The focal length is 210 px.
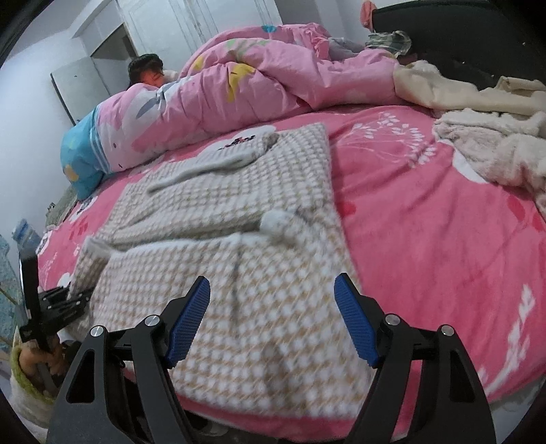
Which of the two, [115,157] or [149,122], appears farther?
[115,157]

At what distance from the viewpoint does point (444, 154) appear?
0.229m

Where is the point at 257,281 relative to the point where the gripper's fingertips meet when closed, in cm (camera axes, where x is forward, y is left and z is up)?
(5.1, 1.2, -1.2)

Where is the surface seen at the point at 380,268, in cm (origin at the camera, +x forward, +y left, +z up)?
(16.3, -9.7, -3.7)

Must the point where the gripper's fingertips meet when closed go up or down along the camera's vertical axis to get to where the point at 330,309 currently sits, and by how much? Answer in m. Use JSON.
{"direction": "down", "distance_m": 0.025}

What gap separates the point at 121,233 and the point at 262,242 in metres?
0.251

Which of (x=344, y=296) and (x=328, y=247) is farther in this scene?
(x=328, y=247)

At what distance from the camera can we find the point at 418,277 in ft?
0.469

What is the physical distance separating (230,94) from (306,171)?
36.2 centimetres

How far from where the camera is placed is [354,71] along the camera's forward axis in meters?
0.358

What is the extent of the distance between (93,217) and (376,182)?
0.727m

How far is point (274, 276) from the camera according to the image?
17.9cm

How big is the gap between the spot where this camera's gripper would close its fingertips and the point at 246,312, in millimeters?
54

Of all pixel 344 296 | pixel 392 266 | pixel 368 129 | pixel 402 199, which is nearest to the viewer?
pixel 344 296

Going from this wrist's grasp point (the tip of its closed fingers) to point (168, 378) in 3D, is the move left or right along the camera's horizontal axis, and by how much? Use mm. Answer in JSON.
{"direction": "left", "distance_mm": 32}

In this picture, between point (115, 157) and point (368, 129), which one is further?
point (115, 157)

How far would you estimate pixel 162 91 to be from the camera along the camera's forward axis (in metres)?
0.471

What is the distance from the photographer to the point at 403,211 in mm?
195

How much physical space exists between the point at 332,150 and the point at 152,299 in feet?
1.025

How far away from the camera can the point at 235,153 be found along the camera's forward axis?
294 mm

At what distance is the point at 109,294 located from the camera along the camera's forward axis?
221 mm

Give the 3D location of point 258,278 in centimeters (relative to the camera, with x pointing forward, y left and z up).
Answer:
(18.3, 1.1, -4.7)

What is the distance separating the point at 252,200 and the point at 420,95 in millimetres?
449

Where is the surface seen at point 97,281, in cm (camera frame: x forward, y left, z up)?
(24.9, 28.1, -9.1)

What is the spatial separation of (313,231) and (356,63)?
58.1cm

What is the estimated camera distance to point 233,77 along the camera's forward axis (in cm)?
41.6

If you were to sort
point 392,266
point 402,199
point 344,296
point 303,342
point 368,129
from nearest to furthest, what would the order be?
point 344,296 < point 303,342 < point 392,266 < point 402,199 < point 368,129
